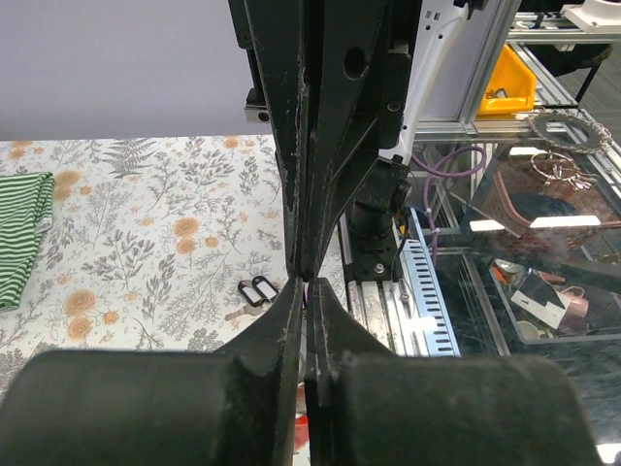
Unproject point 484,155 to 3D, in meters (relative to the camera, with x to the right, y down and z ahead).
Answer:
(0.335, -0.160, 0.732)

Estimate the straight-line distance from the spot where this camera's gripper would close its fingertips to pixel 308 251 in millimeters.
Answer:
15

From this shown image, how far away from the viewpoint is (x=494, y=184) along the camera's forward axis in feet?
2.242

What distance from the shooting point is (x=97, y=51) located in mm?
673

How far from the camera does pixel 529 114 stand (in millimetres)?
828

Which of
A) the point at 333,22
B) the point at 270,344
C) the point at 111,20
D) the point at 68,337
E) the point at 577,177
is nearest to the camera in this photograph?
the point at 270,344

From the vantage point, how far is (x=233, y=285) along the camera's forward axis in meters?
0.533

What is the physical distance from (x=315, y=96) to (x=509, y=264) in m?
0.533

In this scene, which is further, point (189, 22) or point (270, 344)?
point (189, 22)

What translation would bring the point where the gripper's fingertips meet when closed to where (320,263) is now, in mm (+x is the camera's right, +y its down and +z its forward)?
(7, -8, 2)

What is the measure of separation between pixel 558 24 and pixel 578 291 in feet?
3.329

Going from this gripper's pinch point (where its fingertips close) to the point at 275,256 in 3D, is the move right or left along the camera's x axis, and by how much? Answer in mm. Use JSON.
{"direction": "left", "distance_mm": 53}

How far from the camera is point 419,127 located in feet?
2.589

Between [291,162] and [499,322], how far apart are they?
469 millimetres

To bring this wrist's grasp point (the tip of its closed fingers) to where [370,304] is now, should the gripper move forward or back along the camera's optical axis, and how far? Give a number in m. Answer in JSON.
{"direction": "forward", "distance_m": 0.369}

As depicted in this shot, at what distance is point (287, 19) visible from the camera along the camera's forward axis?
123mm

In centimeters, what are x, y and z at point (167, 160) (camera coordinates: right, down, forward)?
(-27.4, -14.6, 70.9)

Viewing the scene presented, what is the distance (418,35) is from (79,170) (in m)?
0.619

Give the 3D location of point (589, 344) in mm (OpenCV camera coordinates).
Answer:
(361, 138, 486)

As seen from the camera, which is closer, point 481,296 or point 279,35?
point 279,35

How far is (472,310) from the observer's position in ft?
1.690

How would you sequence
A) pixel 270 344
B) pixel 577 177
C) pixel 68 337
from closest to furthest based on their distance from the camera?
pixel 270 344 < pixel 68 337 < pixel 577 177

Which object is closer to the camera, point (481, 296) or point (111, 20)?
point (481, 296)

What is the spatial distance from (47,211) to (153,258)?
217 millimetres

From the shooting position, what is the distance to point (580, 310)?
0.518 m

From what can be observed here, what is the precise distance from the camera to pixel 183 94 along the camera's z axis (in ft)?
2.438

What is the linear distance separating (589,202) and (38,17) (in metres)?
0.997
